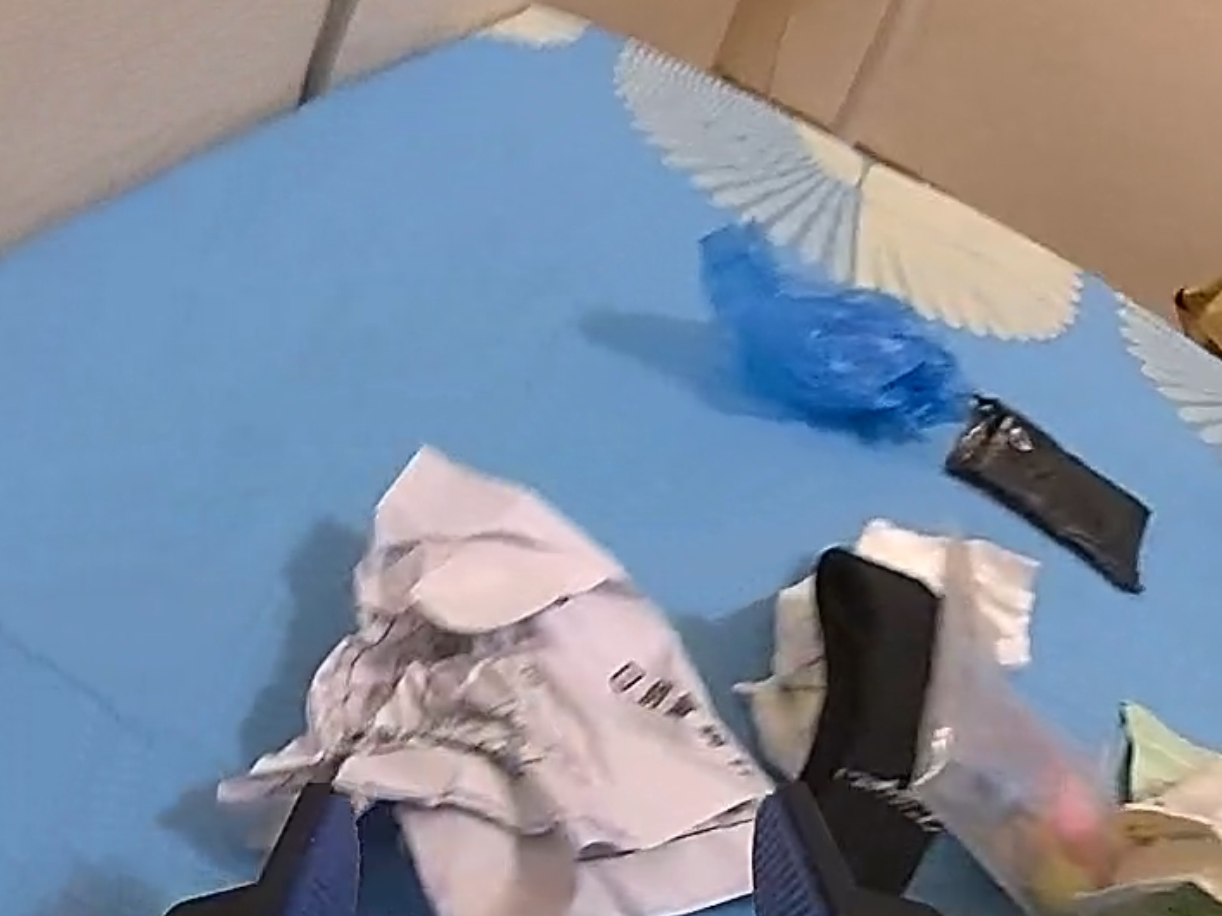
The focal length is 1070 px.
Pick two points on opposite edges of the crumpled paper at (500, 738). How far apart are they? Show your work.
Real size: about 7.7 cm
Endpoints: (353, 628), (722, 904)
Size in the image = sqrt((722 - 353)^2 + (904 - 628)^2) = 461 px
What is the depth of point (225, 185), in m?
0.289
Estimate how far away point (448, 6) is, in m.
0.435
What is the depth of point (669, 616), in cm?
24.0
